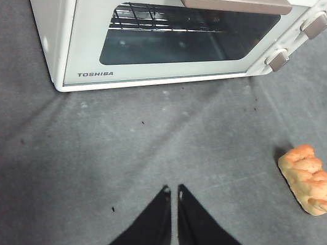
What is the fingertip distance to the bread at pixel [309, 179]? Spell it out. Thirty-four centimetres.
